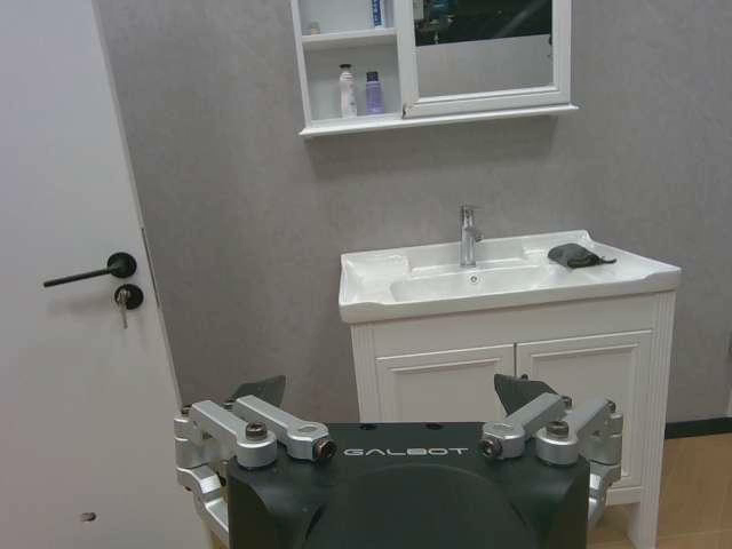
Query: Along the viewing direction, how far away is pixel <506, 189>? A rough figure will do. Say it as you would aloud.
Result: one thousand three hundred sixty-five millimetres
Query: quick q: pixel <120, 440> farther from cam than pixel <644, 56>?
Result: no
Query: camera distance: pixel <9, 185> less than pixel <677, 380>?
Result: yes
